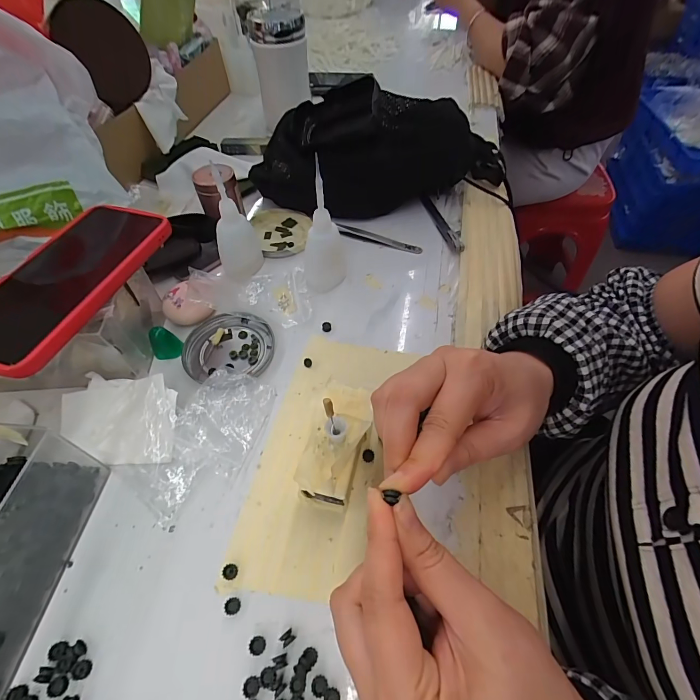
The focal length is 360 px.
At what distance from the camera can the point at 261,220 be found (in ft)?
1.431

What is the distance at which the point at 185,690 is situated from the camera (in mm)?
197

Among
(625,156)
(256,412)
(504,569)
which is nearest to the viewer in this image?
(504,569)

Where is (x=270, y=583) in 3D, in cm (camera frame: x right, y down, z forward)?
(-5.0, 14.6, 22.5)

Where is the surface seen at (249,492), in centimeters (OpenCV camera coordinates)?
(-7.2, 10.2, 25.8)

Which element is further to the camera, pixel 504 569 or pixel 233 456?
pixel 233 456

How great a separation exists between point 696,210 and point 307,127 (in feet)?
5.332

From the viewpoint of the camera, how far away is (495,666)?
136 millimetres

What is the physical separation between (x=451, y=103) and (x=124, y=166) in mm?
414

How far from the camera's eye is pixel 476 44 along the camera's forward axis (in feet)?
2.469

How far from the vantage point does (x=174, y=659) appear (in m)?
0.205

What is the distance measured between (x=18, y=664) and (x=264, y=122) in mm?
780

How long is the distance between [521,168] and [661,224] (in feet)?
3.113

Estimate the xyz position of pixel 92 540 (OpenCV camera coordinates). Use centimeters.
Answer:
(-17.3, 12.8, 24.2)

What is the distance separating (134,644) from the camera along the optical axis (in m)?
0.209

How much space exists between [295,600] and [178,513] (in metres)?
0.098

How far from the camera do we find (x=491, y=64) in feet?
2.709

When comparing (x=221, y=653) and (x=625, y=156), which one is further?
(x=625, y=156)

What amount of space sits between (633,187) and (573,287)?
725 millimetres

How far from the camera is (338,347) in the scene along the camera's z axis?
12.93 inches

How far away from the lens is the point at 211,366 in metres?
0.317

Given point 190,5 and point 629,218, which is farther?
point 629,218

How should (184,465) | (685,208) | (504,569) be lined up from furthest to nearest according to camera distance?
(685,208) > (184,465) > (504,569)
